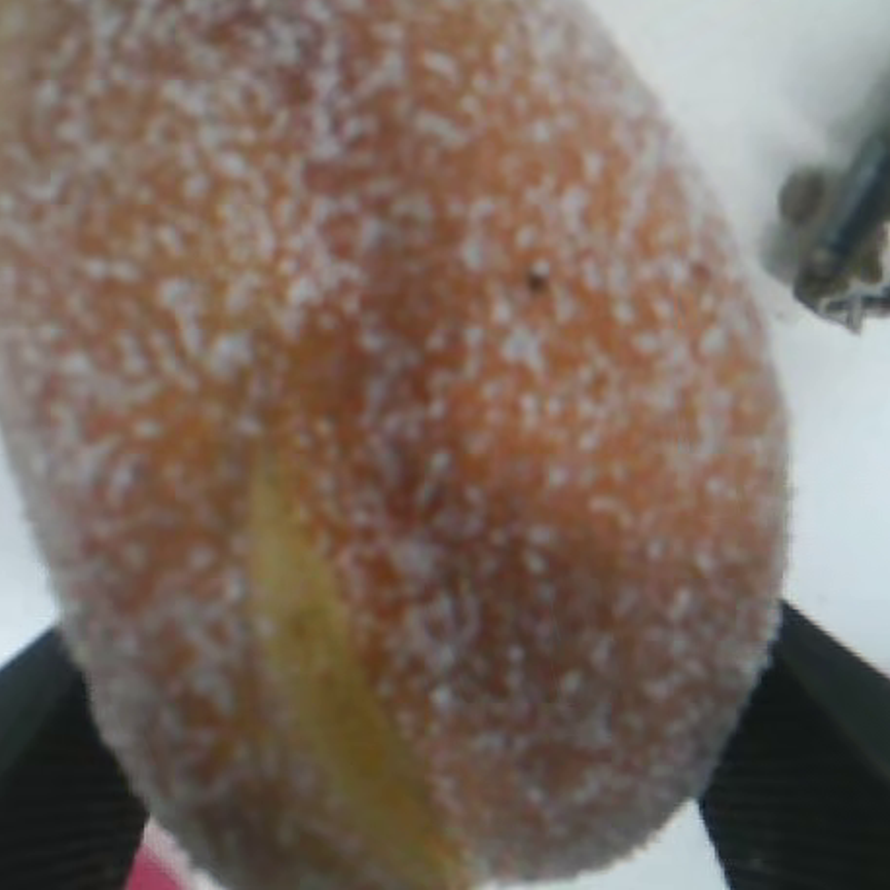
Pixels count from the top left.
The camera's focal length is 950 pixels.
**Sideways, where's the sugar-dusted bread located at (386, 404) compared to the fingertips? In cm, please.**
0.3 cm to the left

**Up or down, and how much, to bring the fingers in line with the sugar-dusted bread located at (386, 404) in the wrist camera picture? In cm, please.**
4.3 cm up

